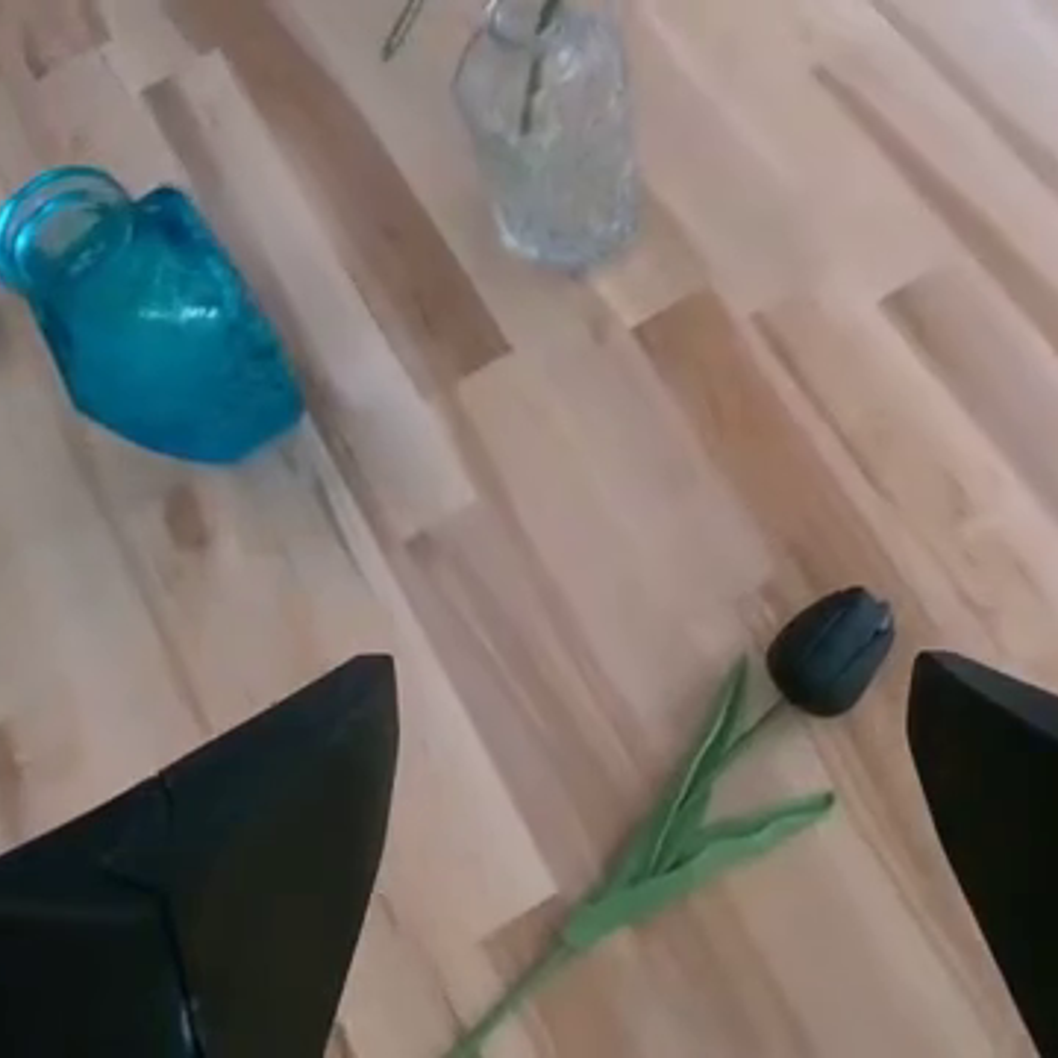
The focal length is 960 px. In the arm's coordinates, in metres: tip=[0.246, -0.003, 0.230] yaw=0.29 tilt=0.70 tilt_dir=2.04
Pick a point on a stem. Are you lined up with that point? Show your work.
Stem: pixel (562, 953)
Going straight down, the gripper lands at: (707, 801)
Error right in the picture ≈ -0.052 m
Error up in the picture ≈ -0.051 m
Picture right, in the arm's axes = (cos(yaw), sin(yaw)) = (cos(0.29), sin(0.29)) = (0.958, 0.286)
Picture up, in the arm's axes = (-sin(yaw), cos(yaw)) = (-0.286, 0.958)
Move = error right × picture right + error up × picture up = -0.052 × (0.958, 0.286) + (-0.051) × (-0.286, 0.958) = (-0.035, -0.064) m
New position = tip + move = (0.246, -0.003) + (-0.035, -0.064) = (0.211, -0.067) m
Length of the move = √((-0.035)² + (-0.064)²) = 0.073 m
Lined up (within 0.02 m)? 0.073 ≥ 0.02, so no
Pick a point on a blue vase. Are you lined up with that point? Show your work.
Blue vase: pixel (157, 327)
Going straight down, the gripper lands at: (707, 801)
Error right in the picture ≈ -0.171 m
Error up in the picture ≈ 0.144 m
Picture right, in the arm's axes = (cos(yaw), sin(yaw)) = (cos(0.29), sin(0.29)) = (0.958, 0.286)
Picture up, in the arm's axes = (-sin(yaw), cos(yaw)) = (-0.286, 0.958)
Move = error right × picture right + error up × picture up = -0.171 × (0.958, 0.286) + 0.144 × (-0.286, 0.958) = (-0.205, 0.089) m
New position = tip + move = (0.246, -0.003) + (-0.205, 0.089) = (0.041, 0.086) m
Length of the move = √((-0.205)² + 0.089²) = 0.223 m
Lined up (within 0.02 m)? 0.223 ≥ 0.02, so no
